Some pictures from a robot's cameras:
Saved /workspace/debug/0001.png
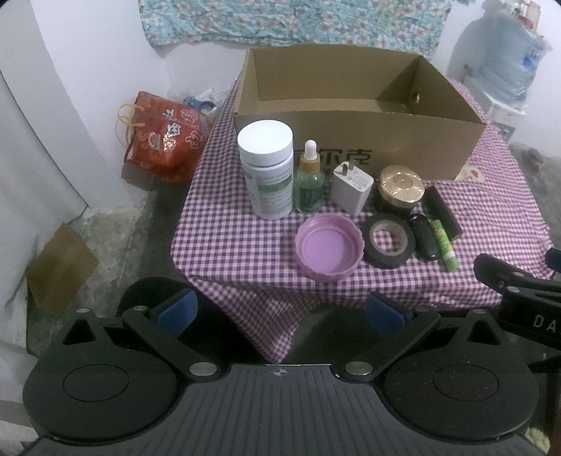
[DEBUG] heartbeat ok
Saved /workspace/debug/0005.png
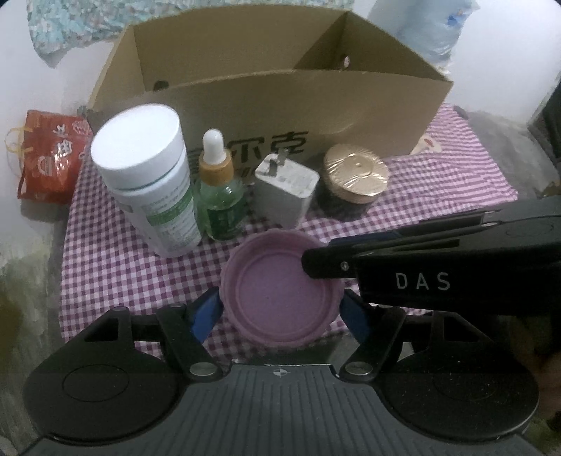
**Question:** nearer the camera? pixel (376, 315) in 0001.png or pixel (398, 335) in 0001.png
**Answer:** Depth-wise, of pixel (376, 315) in 0001.png and pixel (398, 335) in 0001.png, the nearer is pixel (398, 335) in 0001.png.

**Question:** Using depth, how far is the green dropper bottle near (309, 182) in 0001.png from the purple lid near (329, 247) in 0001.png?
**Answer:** Going straight from the green dropper bottle near (309, 182) in 0001.png to the purple lid near (329, 247) in 0001.png covers 7.0 cm.

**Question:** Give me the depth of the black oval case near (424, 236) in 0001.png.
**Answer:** The camera's distance to the black oval case near (424, 236) in 0001.png comes out to 26.4 cm.

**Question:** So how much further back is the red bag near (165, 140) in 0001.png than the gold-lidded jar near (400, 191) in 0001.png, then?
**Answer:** The additional distance from the camera to the red bag near (165, 140) in 0001.png, beyond the gold-lidded jar near (400, 191) in 0001.png, is 43.9 cm.

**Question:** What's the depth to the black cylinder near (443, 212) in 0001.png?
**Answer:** Looking through the camera, the black cylinder near (443, 212) in 0001.png is about 27.5 cm away.

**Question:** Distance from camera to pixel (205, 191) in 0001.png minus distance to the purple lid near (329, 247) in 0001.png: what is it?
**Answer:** The offset in depth of pixel (205, 191) in 0001.png relative to the purple lid near (329, 247) in 0001.png is 5.5 cm.

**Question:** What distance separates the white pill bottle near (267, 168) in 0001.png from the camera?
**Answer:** From the look of it, the white pill bottle near (267, 168) in 0001.png is 23.1 cm from the camera.

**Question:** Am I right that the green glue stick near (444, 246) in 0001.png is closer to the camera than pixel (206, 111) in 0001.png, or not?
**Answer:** yes

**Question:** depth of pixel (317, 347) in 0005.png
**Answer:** From where the picture was taken, pixel (317, 347) in 0005.png is about 18.5 cm away.

